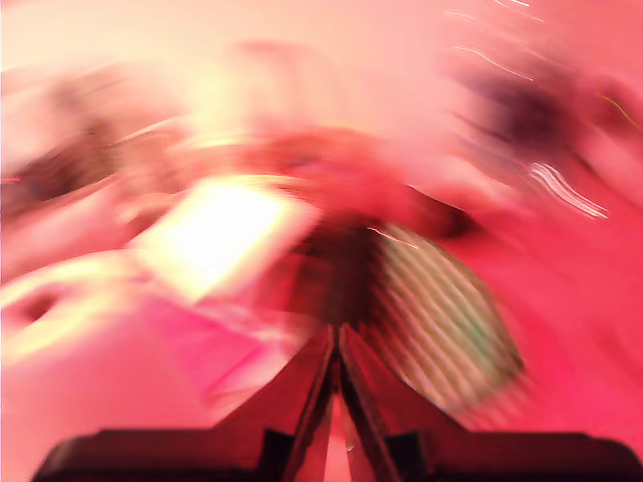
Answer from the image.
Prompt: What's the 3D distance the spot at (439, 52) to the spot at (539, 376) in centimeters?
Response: 46.3 centimetres

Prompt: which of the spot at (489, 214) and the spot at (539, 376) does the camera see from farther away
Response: The spot at (489, 214)

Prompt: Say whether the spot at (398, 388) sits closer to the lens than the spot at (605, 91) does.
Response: Yes

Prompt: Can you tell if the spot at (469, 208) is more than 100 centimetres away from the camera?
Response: No

